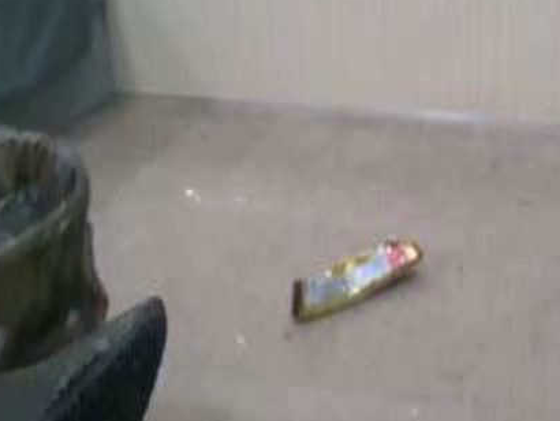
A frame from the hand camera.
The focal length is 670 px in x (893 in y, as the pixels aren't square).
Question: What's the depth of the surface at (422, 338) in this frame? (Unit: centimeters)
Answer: 83.5

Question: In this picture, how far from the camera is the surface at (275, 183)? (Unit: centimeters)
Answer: 125.9

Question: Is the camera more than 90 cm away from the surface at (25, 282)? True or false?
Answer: false

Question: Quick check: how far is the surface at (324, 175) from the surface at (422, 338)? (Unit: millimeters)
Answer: 483

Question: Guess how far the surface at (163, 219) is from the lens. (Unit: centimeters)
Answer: 117.6

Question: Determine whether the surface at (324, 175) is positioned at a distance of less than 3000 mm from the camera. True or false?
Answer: true

